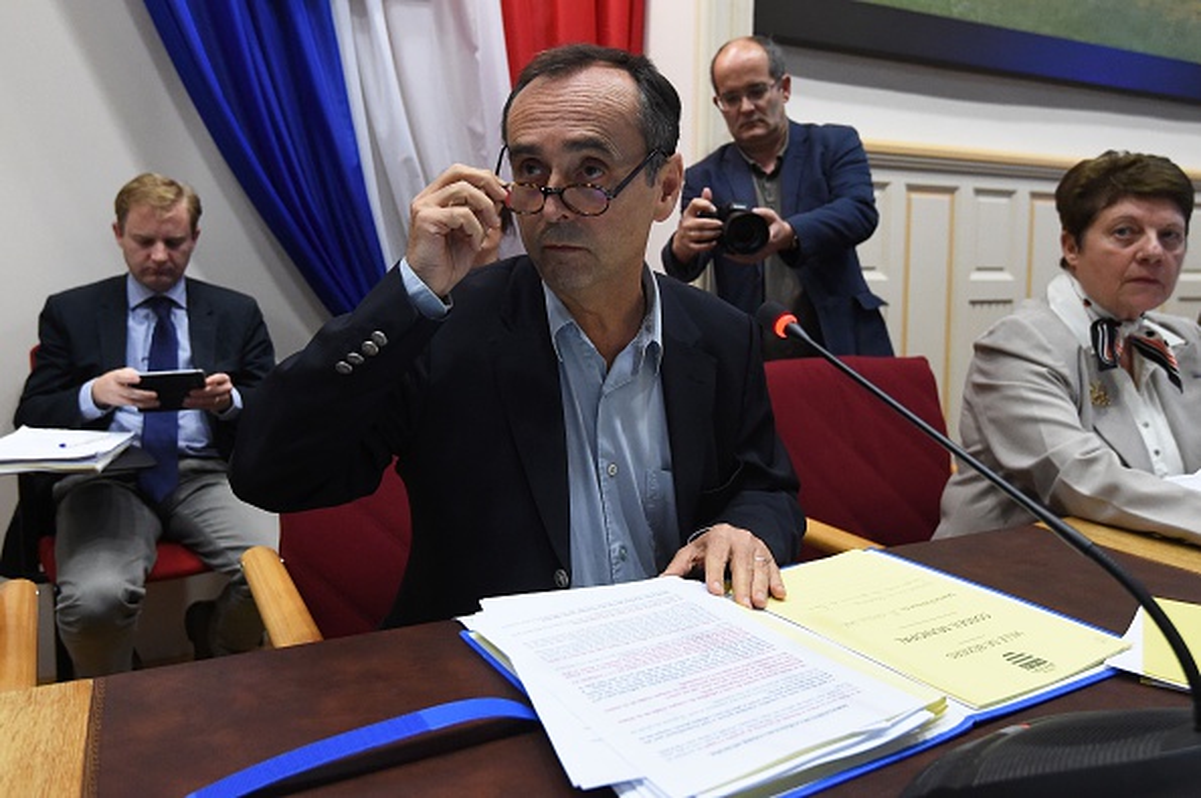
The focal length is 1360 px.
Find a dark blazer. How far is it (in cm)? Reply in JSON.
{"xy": [502, 431], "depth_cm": 149.7}
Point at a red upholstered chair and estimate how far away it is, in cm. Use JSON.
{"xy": [43, 540], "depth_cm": 238.1}
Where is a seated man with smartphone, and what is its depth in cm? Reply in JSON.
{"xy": [172, 421], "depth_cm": 252.8}
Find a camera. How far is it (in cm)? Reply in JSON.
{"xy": [741, 229], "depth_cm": 231.5}
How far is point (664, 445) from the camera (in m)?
1.588
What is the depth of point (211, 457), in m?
2.600
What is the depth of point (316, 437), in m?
1.383
